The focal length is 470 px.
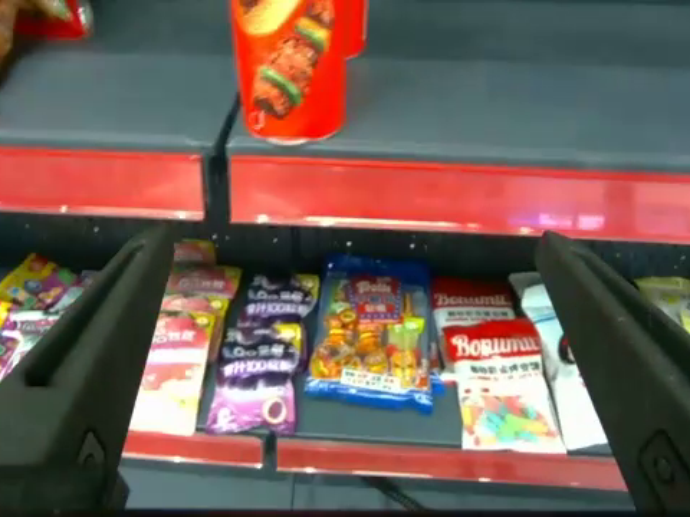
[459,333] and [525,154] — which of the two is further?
[459,333]

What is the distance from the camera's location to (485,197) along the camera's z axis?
0.923 ft

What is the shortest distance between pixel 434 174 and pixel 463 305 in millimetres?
450

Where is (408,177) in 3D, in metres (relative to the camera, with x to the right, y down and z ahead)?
(0.037, -0.047, 0.279)

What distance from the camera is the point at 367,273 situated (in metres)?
0.699

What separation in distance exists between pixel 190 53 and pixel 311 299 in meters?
0.382

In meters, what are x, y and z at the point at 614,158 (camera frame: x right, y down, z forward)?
(0.154, -0.057, 0.281)

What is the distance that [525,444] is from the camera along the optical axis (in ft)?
1.880

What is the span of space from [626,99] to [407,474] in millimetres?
455

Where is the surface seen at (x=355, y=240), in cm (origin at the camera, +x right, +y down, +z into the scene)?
(1.5, -2.6, 72.2)

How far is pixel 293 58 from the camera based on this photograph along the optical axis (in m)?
0.252

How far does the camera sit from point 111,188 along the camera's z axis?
291mm

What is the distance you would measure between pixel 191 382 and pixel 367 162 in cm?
42.7

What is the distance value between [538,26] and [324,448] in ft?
1.636

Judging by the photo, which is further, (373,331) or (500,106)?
(373,331)

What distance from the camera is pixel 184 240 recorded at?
0.736 meters

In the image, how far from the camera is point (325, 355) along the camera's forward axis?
609mm

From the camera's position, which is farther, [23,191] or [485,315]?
[485,315]

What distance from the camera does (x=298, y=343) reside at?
635 millimetres

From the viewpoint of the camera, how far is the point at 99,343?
0.085 meters

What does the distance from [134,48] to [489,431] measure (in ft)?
1.809
